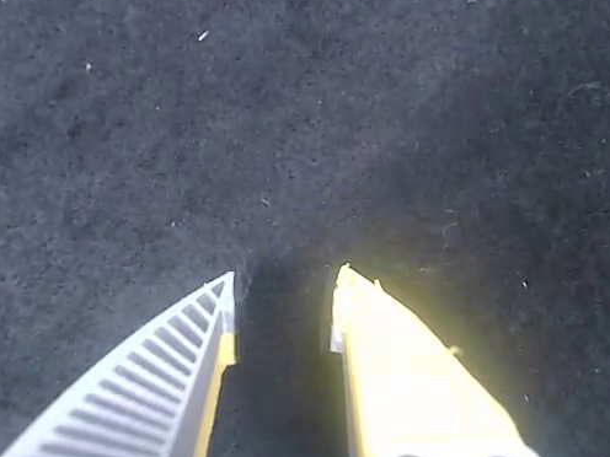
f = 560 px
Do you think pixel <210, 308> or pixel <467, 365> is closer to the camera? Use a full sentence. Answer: Comparing pixel <210, 308> with pixel <467, 365>, the nearer to the camera is pixel <210, 308>.
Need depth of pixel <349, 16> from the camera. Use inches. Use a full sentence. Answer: From the viewpoint of this photo, pixel <349, 16> is 5.0 inches away.
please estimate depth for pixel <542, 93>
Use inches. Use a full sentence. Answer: The depth at pixel <542, 93> is 5.2 inches.
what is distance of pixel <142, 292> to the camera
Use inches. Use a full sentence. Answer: The distance from the camera to pixel <142, 292> comes out to 5.1 inches.
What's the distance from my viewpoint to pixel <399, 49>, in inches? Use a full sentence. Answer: The distance from the camera to pixel <399, 49> comes out to 5.1 inches.
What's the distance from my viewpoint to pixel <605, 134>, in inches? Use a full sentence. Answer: Looking through the camera, pixel <605, 134> is about 5.3 inches away.
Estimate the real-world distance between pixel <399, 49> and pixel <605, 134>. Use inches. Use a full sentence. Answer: Pixel <605, 134> lies at a distance from pixel <399, 49> of about 2.1 inches.
